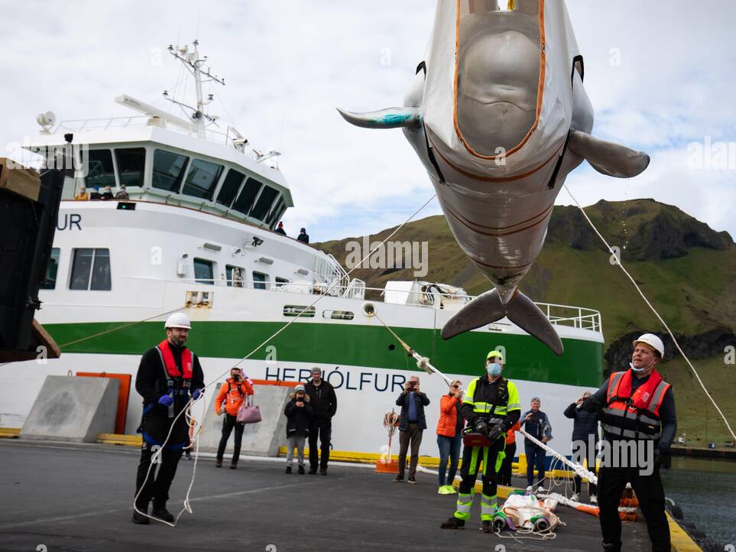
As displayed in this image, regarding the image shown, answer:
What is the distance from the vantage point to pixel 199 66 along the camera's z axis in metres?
22.2

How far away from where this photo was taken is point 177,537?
5.37m

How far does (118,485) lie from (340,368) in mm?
7700

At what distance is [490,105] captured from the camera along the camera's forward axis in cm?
298

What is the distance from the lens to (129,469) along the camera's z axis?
10.7 meters

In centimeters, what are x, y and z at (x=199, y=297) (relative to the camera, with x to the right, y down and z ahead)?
(-394, 51, 1676)

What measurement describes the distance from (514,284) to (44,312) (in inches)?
598

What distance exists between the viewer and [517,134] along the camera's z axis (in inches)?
118

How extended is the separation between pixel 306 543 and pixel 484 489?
210 cm

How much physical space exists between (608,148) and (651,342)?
2.51 metres

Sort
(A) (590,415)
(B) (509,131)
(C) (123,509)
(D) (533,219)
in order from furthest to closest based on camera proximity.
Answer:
(A) (590,415) > (C) (123,509) > (D) (533,219) > (B) (509,131)

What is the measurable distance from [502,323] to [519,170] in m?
13.5

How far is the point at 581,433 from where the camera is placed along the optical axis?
415 inches

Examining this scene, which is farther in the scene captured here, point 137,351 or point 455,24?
point 137,351

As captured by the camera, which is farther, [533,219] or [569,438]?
[569,438]

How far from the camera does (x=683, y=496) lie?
83.3ft

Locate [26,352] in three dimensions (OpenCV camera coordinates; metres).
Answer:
(-2.22, 0.50, 4.69)

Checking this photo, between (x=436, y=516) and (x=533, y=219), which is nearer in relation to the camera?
(x=533, y=219)

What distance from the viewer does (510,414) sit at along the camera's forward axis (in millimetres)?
6700

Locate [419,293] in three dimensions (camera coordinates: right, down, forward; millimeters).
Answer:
(1215, 427, 16843)

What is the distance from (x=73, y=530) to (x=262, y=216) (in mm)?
15206

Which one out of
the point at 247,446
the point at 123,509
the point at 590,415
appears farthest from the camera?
the point at 247,446

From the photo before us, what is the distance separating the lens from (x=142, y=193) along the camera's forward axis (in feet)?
60.3
